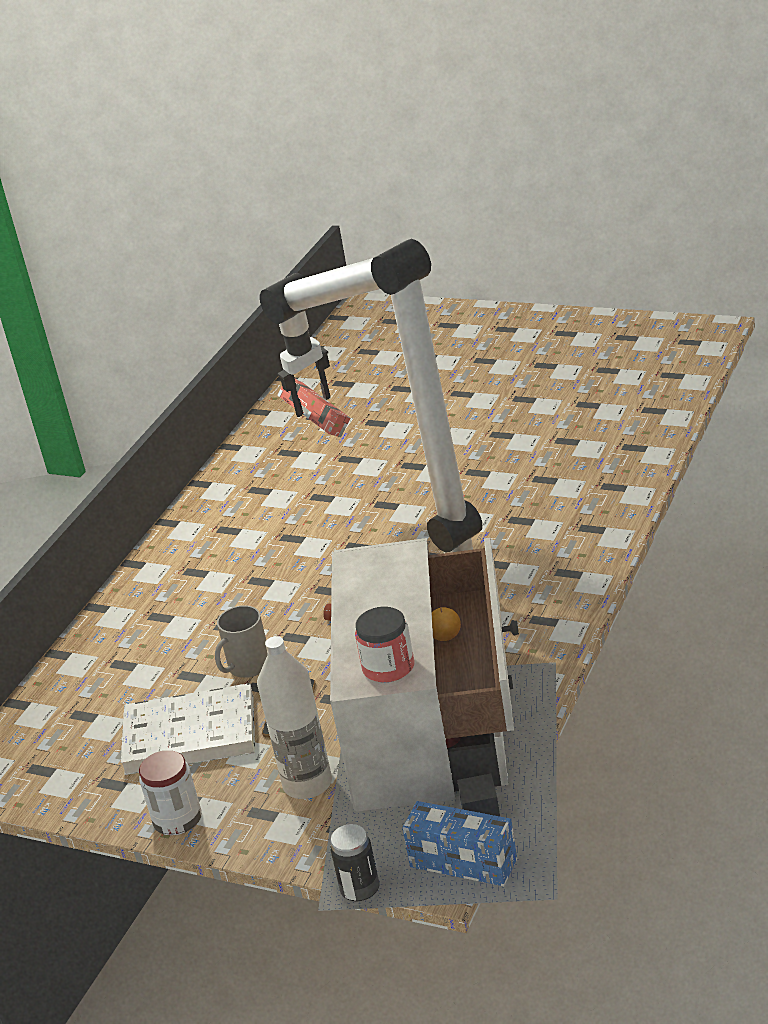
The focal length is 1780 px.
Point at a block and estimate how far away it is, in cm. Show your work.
Location: (479, 794)
Edge pixels: (475, 776), (481, 812)
Span in the image = √((481 − 475)² + (812 − 776)²) = 36 px
Physical span ≈ 6.3 cm
Depth = focal length × physical span / span in the image = 1780 × 6.3 / 36 = 311.5 cm
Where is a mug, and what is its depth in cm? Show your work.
Location: (241, 641)
Edge pixels: (241, 606), (241, 676)
Span in the image = 676 − 606 = 70 px
Physical span ≈ 13.2 cm
Depth = focal length × physical span / span in the image = 1780 × 13.2 / 70 = 335.7 cm
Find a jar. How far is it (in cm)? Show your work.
Location: (354, 862)
Edge pixels: (345, 825), (363, 899)
Span in the image = √((363 − 345)² + (899 − 825)²) = 76 px
Physical span ≈ 12.4 cm
Depth = focal length × physical span / span in the image = 1780 × 12.4 / 76 = 290.4 cm
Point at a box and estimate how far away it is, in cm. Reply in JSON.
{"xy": [318, 409], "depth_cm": 345.9}
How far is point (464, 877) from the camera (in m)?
2.839
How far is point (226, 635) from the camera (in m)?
3.299
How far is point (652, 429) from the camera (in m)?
3.844
